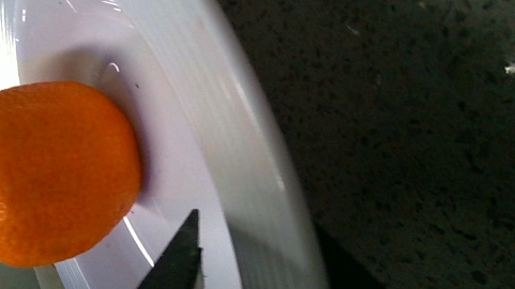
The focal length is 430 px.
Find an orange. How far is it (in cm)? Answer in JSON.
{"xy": [41, 170], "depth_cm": 13.1}
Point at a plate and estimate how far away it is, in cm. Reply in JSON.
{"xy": [181, 77], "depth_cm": 7.1}
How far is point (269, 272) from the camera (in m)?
0.067
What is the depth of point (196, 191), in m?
0.139
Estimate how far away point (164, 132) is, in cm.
14.3
